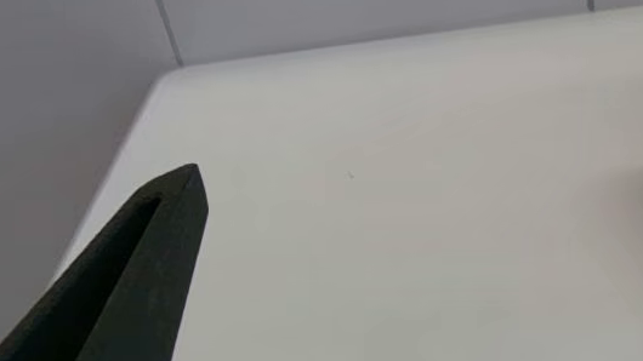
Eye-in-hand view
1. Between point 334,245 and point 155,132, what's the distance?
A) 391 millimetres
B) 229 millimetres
B) 229 millimetres
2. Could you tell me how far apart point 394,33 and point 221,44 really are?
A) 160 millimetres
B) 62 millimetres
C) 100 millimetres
A) 160 millimetres
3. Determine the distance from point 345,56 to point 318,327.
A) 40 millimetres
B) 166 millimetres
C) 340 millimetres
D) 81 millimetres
C) 340 millimetres
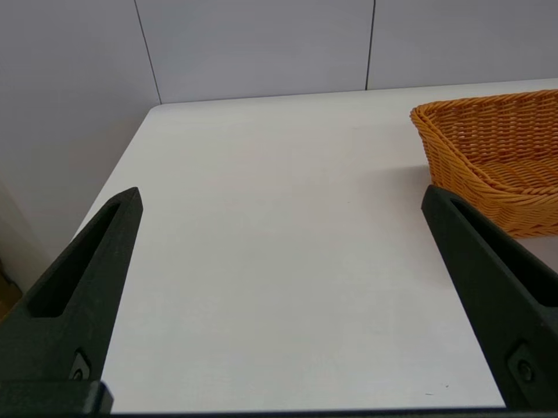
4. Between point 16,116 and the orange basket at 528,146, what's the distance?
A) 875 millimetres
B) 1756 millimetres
A) 875 millimetres
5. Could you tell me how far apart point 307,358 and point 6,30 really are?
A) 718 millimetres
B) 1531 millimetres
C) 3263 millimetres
A) 718 millimetres
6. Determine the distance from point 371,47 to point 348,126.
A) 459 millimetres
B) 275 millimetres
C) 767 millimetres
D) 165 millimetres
D) 165 millimetres
